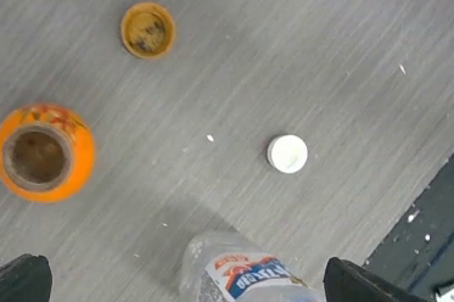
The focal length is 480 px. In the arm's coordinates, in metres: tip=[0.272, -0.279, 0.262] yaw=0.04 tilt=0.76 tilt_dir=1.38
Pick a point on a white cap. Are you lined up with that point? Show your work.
White cap: at (286, 152)
Spot straight below the gripper: (125, 185)
Error right in the picture ≈ 0.132 m
Error up in the picture ≈ 0.025 m
Picture right, in the arm's axes = (cos(yaw), sin(yaw)) = (cos(0.04), sin(0.04)) = (0.999, 0.040)
Picture up, in the arm's axes = (-sin(yaw), cos(yaw)) = (-0.040, 0.999)
Move = error right × picture right + error up × picture up = 0.132 × (0.999, 0.040) + 0.025 × (-0.040, 0.999) = (0.131, 0.030) m
Target = tip + move = (0.272, -0.279) + (0.131, 0.030) = (0.403, -0.249) m
Distance to move = √(0.131² + 0.030²) = 0.134 m
Lined up (within 0.02 m)? 0.134 ≥ 0.02, so no
